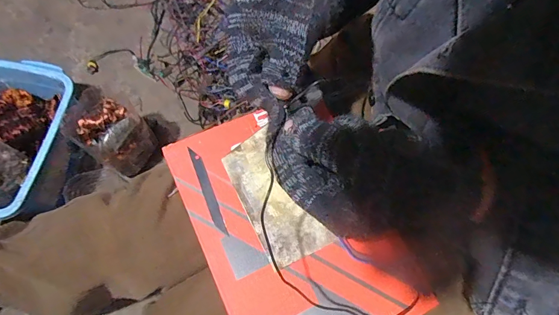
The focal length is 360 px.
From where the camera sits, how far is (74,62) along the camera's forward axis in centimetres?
84.9

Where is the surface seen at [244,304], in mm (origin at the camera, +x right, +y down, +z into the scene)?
(-26, 110, 273)

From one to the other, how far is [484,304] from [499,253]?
0.053 m

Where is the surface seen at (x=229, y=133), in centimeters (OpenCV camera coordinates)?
(-4.4, -2.1, 32.1)

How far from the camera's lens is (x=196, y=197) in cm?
29.9

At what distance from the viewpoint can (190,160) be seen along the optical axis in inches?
12.17

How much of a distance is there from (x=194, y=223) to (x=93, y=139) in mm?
426

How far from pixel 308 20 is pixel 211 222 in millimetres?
168

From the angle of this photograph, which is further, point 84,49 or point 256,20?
point 84,49

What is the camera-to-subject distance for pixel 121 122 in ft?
2.069

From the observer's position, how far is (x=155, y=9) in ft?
2.823

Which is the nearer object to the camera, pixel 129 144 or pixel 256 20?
pixel 256 20

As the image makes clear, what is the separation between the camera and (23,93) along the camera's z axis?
0.694 metres

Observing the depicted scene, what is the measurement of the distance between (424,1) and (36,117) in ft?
2.278

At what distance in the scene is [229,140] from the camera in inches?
12.50

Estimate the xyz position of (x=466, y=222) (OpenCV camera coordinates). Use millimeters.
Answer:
(110, 39, 215)

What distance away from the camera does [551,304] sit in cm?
21.6

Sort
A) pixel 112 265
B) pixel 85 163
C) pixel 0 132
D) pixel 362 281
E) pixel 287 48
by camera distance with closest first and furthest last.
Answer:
pixel 287 48
pixel 362 281
pixel 112 265
pixel 0 132
pixel 85 163

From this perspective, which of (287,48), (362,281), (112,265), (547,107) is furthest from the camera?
(112,265)

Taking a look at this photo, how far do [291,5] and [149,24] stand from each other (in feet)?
2.413

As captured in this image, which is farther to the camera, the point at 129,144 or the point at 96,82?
the point at 96,82

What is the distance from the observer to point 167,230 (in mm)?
342

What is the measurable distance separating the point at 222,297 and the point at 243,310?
19 millimetres
